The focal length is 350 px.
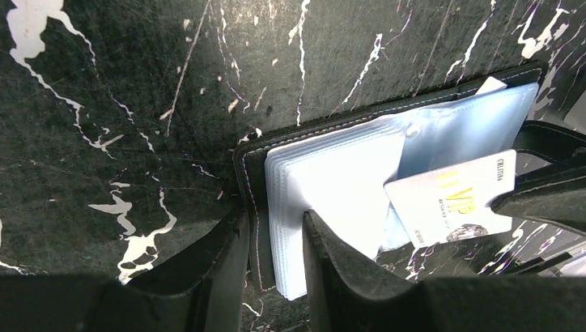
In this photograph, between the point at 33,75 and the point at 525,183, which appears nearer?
the point at 33,75

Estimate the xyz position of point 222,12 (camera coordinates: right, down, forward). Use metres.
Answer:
(-0.019, -0.042, 0.095)

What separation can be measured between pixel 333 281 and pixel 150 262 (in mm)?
105

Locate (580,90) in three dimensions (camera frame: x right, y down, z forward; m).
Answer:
(0.169, -0.044, 0.211)

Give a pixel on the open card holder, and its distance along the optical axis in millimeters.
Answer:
(250,169), 133 millimeters

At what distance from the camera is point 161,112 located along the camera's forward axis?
0.347 feet

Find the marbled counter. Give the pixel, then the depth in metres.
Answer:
(104, 72), 0.091 metres

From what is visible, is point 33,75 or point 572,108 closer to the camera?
point 33,75

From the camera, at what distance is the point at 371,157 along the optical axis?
0.14 m

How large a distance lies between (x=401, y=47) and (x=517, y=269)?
1.550 ft

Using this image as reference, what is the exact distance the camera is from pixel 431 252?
288mm

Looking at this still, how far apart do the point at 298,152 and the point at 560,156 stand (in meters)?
0.15

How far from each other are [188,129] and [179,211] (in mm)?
38

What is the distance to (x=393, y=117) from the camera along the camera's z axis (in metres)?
0.15

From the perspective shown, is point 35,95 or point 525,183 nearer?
point 35,95

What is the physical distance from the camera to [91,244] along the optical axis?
0.419 feet

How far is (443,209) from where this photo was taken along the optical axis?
17.8 centimetres

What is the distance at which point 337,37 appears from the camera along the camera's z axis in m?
0.12

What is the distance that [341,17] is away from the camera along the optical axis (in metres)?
0.11
